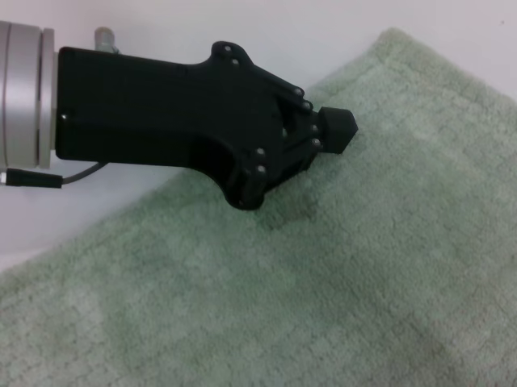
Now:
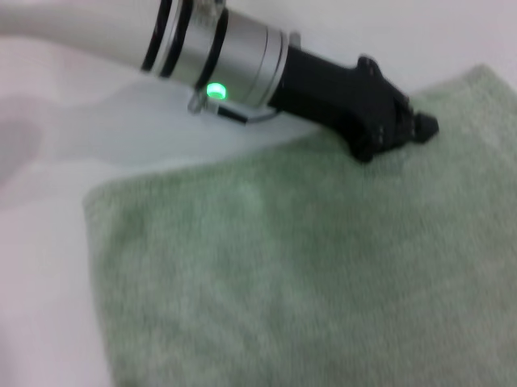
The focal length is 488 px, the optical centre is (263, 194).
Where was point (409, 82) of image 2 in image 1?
[300, 73]
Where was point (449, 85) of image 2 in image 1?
[354, 67]
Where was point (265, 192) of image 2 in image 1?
[107, 295]
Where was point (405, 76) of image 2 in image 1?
[294, 65]
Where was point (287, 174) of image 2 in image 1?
[140, 256]
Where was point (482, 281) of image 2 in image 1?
[460, 368]
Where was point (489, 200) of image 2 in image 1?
[441, 227]
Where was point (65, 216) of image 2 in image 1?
out of view
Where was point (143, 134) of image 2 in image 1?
out of view
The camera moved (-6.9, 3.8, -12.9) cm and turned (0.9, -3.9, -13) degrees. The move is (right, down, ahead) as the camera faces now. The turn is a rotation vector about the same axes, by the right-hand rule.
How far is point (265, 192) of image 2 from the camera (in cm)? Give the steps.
In image 1: (107, 295)
Lens distortion: small
Corrected for the turn = (107, 295) rotated by (-0.9, 3.9, 13) degrees = (123, 267)
Shift in x = 123 - 265 = -142 px
Pixels from centre = 123 - 263 = -140 px
Depth = (focal length * move right - pixels from centre * move ahead) / shift = (488 * (-6.9) - (-140) * (-12.9)) / (-142) = (-3367.2 - 1806) / (-142) = -5173.2 / (-142) = 36.4 cm
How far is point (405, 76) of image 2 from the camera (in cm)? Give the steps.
In image 1: (294, 65)
Lens distortion: small
Corrected for the turn = (294, 65) rotated by (-0.9, 3.9, 13) degrees = (355, 86)
Shift in x = 355 - 405 = -50 px
Pixels from centre = 355 - 263 = 92 px
Depth = (focal length * move right - pixels from centre * move ahead) / shift = (488 * (-6.9) - 92 * (-12.9)) / (-50) = (-3367.2 - (-1186.8)) / (-50) = -2180.4 / (-50) = 43.6 cm
